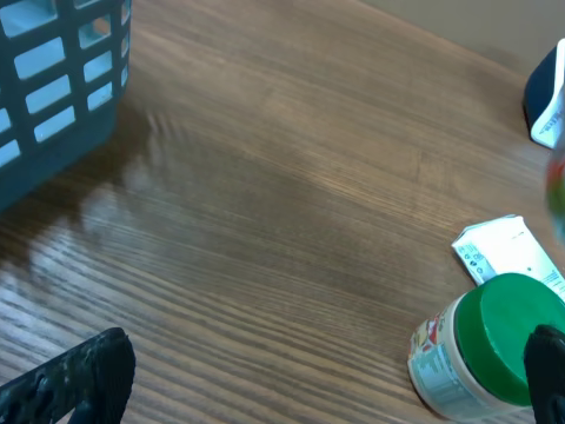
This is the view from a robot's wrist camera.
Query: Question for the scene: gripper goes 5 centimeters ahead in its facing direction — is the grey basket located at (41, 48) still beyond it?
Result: Yes.
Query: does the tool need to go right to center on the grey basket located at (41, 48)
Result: No.
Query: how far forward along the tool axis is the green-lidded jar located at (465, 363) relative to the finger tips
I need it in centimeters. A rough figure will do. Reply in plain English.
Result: The forward distance from the fingertips along the gripper's axis to the green-lidded jar located at (465, 363) is 7 centimeters.
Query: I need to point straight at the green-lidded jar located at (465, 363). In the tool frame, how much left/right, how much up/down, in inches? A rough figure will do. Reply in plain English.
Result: The sideways and vertical offset from the gripper's axis to the green-lidded jar located at (465, 363) is 3 inches right and 3 inches down.
